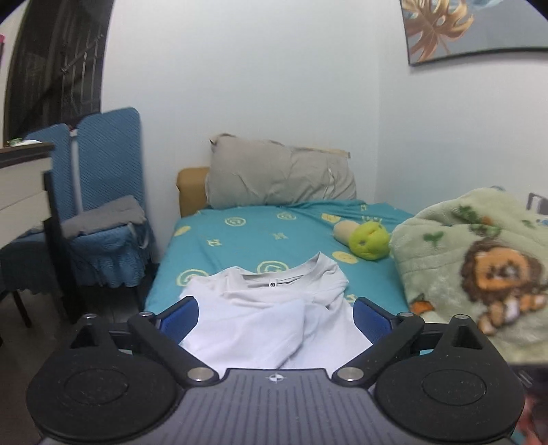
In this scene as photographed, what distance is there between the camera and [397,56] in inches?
40.22

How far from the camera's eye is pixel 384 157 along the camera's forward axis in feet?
4.444

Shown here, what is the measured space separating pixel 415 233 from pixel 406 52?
114.3 cm

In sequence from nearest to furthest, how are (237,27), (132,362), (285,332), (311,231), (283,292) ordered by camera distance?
1. (132,362)
2. (285,332)
3. (283,292)
4. (311,231)
5. (237,27)

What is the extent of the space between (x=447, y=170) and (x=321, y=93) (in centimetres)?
75.9

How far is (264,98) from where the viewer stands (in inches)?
45.67

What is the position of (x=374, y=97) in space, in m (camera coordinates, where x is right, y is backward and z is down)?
(0.574, -1.277, -0.832)

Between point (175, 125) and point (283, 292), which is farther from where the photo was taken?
point (175, 125)

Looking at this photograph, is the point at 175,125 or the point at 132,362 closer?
the point at 132,362

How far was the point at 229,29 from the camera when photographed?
0.986 metres

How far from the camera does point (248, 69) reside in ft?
3.579

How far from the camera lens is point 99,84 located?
3.097 feet

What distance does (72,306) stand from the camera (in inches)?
23.40

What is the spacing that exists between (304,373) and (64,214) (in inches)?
57.40

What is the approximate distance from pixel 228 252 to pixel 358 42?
1419 mm

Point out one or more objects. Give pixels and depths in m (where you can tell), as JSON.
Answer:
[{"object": "blue-covered chair", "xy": [111, 160], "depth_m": 1.024}, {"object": "white T-shirt", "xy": [271, 322], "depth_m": 0.332}, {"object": "teal bed sheet", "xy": [253, 240], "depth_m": 0.764}, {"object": "green plush toy", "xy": [368, 241], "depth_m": 0.665}, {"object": "desk", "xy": [21, 185]}, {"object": "grey pillow", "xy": [281, 175], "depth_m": 1.081}]

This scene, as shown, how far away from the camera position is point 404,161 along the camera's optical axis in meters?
1.197

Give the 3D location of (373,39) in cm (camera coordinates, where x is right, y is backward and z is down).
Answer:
(59.5, -113.9, -122.3)
